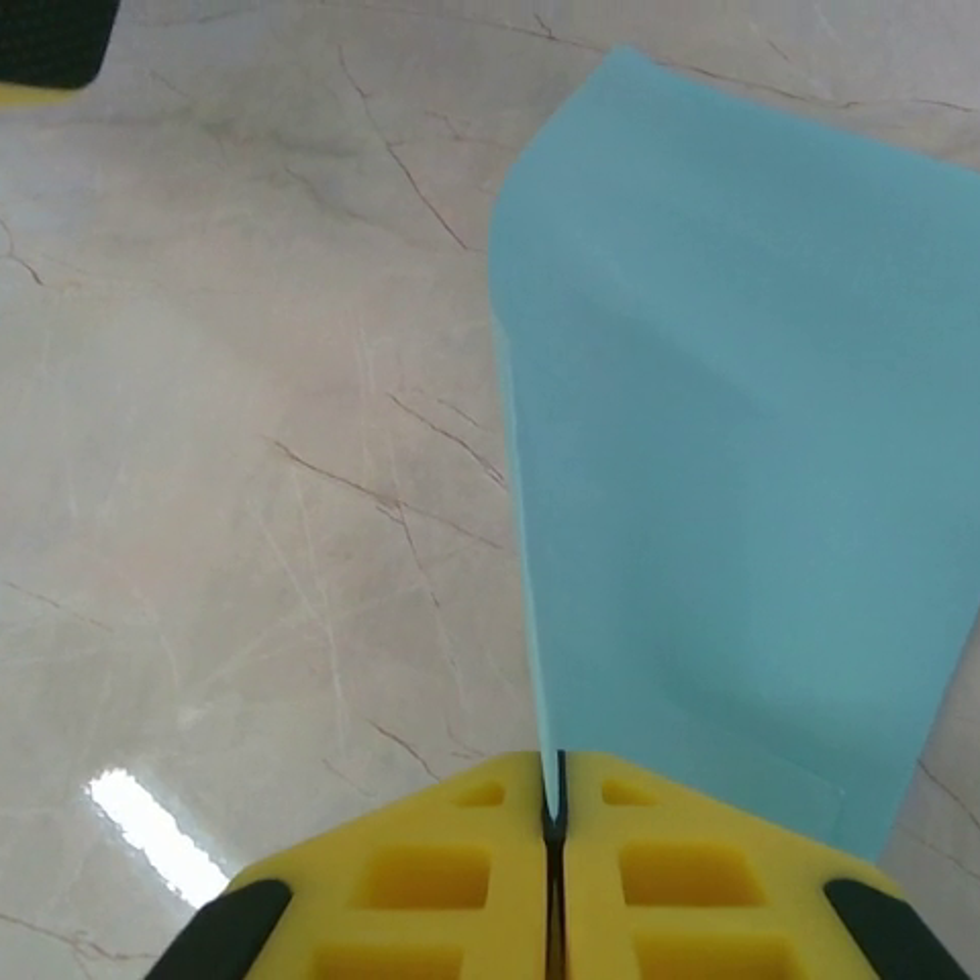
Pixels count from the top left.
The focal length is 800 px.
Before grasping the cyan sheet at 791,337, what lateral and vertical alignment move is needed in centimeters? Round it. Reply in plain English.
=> About 4 cm to the right and 4 cm up.
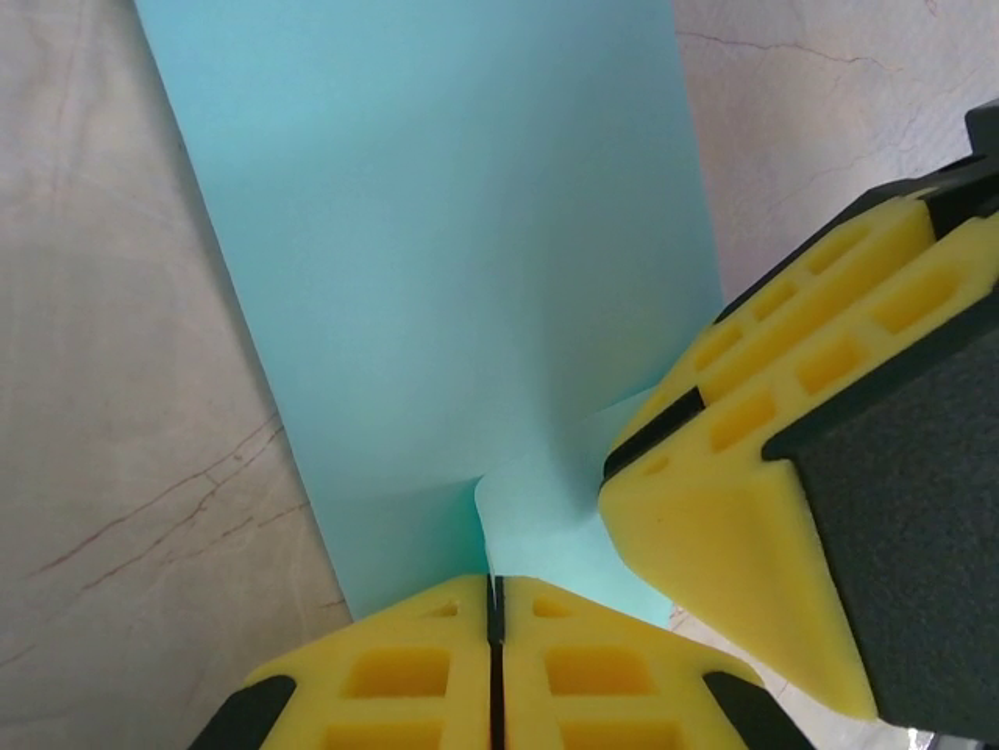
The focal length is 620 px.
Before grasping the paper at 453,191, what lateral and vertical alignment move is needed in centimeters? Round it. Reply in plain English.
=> About 1 cm to the left and 6 cm up.
